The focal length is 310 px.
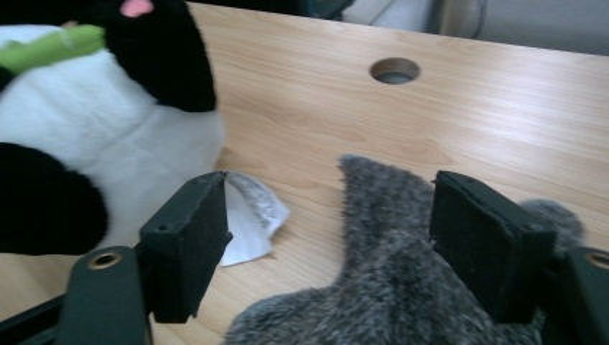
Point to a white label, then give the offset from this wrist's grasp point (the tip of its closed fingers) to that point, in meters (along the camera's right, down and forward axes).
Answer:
[247, 216], offset (-0.046, 0.023, 0.096)

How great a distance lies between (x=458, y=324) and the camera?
131mm

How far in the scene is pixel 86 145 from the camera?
6.17 inches

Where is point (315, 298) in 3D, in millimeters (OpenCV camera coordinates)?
(6, 67, 167)

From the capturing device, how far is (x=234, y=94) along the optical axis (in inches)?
12.61

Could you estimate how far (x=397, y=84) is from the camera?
0.308 meters

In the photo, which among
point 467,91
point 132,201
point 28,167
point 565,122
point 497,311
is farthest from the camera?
point 467,91

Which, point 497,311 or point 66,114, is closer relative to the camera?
point 497,311

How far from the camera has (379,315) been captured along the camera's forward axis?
0.434 feet

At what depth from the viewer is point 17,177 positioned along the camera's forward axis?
0.136m

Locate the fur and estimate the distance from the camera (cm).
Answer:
(381, 237), 17.5 cm

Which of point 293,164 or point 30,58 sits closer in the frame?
point 30,58

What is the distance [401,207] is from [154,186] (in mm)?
145

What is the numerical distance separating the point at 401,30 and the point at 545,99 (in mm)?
173

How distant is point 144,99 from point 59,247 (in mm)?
87

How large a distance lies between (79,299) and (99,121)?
13.6 centimetres

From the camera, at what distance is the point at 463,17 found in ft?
4.605

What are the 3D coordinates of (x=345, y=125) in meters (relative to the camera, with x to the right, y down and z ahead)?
(0.036, -0.040, 0.267)

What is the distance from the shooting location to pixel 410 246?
6.35 inches
